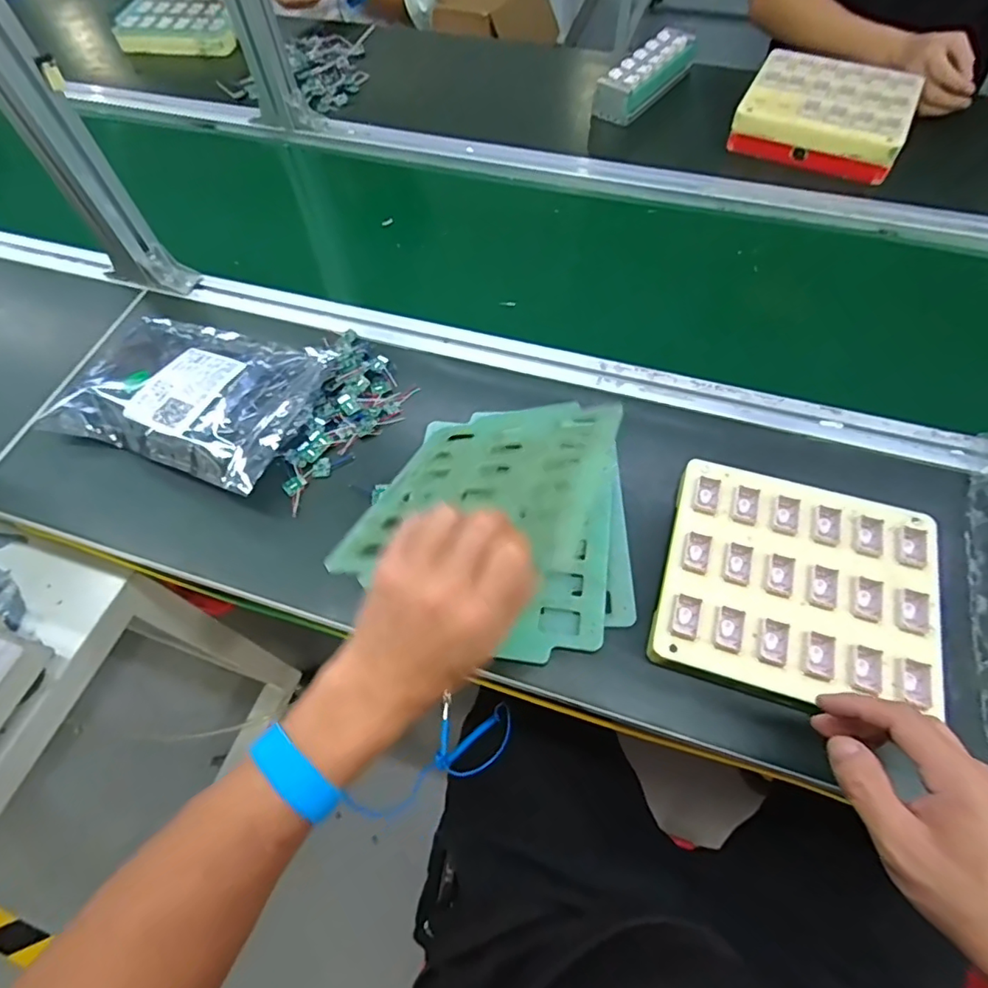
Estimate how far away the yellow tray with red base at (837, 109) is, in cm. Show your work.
Edges: (745, 92), (909, 132)
Actual size ≈ 22.4 cm
Size in pixels = √((909 − 745)² + (132 − 92)²) = 169 px
Focal length ≈ 560 px
Distance from the camera = focal length × actual size ÷ size in pixels = 560 × 22.4 ÷ 169 = 74.2 cm
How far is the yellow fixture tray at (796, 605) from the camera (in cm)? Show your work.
Edges: (665, 562), (941, 627)
Actual size ≈ 22.0 cm
Size in pixels = √((941 − 665)² + (627 − 562)²) = 284 px
Distance from the camera = focal length × actual size ÷ size in pixels = 560 × 22.0 ÷ 284 = 43.4 cm
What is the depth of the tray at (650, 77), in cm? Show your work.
Edges: (595, 117), (692, 34)
Actual size ≈ 18.8 cm
Size in pixels = √((692 − 595)² + (117 − 34)²) = 128 px
Distance from the camera = focal length × actual size ÷ size in pixels = 560 × 18.8 ÷ 128 = 82.2 cm
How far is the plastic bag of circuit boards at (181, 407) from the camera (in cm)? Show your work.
Edges: (39, 426), (323, 363)
Actual size ≈ 29.2 cm
Size in pixels = √((323 − 39)² + (426 − 363)²) = 291 px
Distance from the camera = focal length × actual size ÷ size in pixels = 560 × 29.2 ÷ 291 = 56.2 cm
